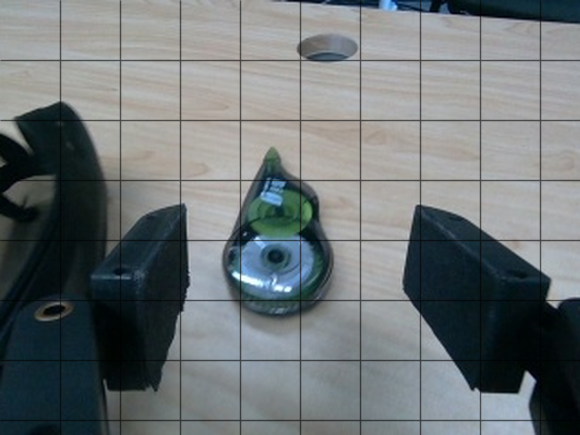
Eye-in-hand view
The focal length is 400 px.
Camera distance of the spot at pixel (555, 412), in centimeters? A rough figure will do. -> 7 centimeters
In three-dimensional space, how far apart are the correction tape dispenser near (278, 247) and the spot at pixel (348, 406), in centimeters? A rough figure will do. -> 7 centimeters
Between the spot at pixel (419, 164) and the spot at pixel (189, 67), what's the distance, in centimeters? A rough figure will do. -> 20 centimeters
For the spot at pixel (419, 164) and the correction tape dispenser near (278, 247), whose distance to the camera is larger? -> the spot at pixel (419, 164)
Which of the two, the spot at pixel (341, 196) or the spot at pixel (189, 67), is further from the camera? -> the spot at pixel (189, 67)
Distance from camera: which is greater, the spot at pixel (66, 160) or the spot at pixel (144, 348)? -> the spot at pixel (66, 160)
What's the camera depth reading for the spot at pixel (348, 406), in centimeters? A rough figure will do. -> 15 centimeters
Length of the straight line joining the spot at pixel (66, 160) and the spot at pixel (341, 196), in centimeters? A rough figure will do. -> 14 centimeters
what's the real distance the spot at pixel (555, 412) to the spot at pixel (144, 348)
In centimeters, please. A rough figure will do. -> 7 centimeters
